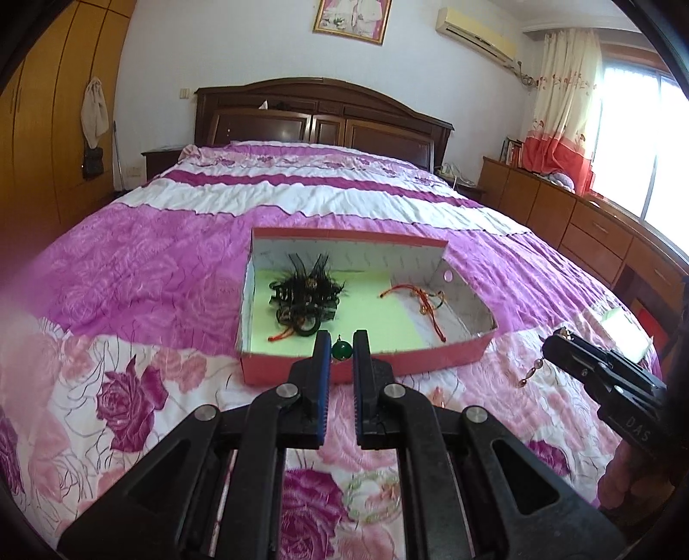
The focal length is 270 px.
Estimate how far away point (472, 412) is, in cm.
6.4
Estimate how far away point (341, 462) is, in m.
0.17
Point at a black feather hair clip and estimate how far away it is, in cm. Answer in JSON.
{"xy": [307, 300], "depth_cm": 28.5}
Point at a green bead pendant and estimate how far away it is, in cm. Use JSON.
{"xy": [343, 353], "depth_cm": 11.8}
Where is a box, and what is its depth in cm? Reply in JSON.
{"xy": [371, 263], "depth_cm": 36.4}
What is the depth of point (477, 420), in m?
0.06
